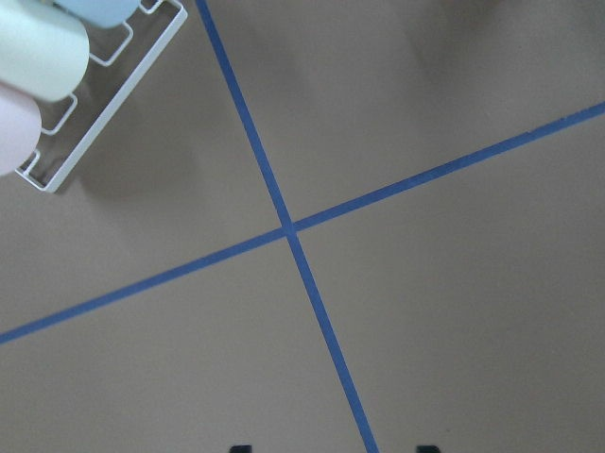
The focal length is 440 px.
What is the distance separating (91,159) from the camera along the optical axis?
426 mm

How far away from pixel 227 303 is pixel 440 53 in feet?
0.995

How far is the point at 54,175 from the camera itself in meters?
0.426

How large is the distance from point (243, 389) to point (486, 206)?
0.274 meters

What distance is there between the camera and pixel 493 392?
0.381 meters

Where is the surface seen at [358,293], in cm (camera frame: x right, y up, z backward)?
(5.0, -5.9, -39.7)

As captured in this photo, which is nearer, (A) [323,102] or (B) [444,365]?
(B) [444,365]

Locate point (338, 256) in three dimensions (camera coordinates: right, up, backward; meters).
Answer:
(0.033, -0.025, -0.400)

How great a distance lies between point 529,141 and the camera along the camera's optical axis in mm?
393

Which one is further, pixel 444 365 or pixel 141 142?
pixel 141 142

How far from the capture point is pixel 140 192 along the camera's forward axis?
420 mm

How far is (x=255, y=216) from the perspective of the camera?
0.409 m

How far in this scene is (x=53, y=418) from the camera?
413 mm

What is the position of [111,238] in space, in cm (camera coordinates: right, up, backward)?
(-18.3, -0.9, -42.0)

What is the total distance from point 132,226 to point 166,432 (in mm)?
193

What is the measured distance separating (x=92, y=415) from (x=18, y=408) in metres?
0.074

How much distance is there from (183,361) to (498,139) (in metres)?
0.351

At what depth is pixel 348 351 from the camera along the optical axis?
394 mm

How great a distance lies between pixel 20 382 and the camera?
1.370ft

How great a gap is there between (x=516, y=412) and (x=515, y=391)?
0.018 meters

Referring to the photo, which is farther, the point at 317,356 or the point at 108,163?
the point at 108,163
